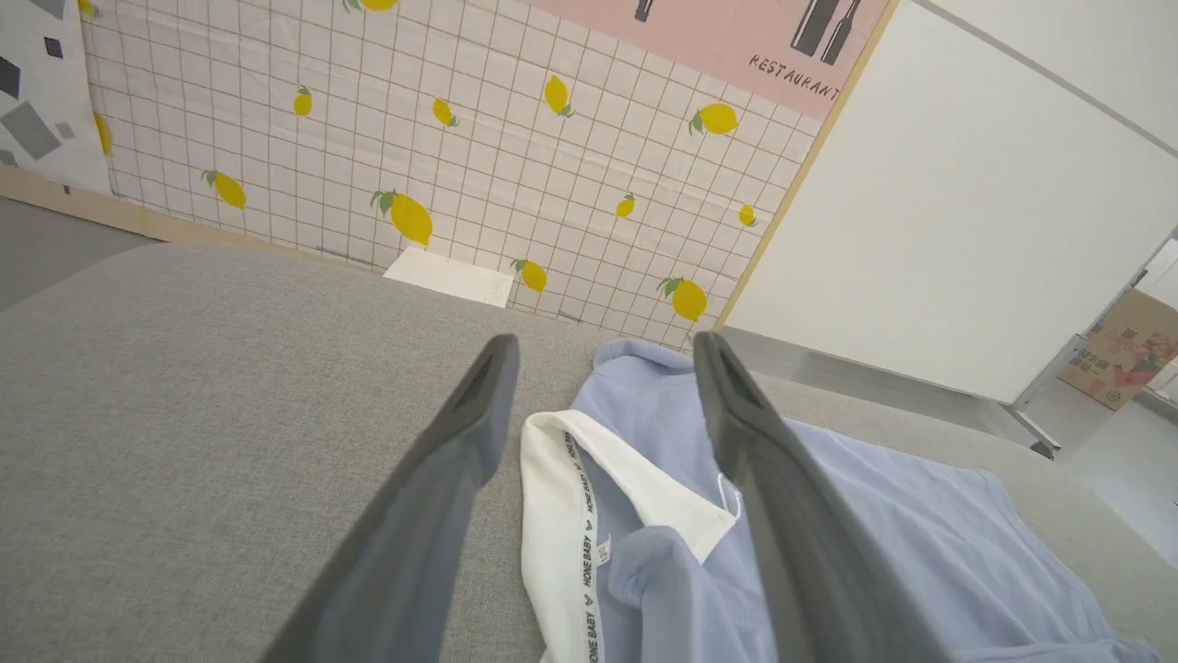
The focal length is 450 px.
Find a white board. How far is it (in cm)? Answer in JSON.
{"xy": [983, 210], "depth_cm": 107.1}
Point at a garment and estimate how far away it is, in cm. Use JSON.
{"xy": [1012, 610], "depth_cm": 30.4}
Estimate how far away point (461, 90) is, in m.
0.766
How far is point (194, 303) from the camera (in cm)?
32.4
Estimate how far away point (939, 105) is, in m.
0.946
